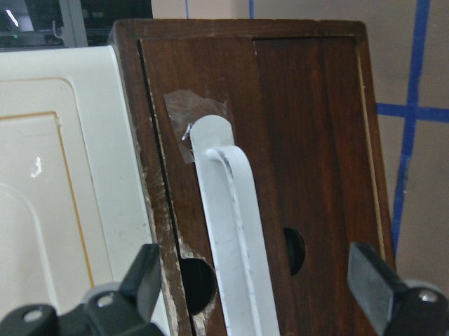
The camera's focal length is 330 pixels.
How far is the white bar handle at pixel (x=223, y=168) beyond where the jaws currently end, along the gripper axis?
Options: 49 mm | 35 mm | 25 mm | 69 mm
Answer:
49 mm
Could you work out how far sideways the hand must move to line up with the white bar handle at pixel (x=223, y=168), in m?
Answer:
Left: 0.017 m
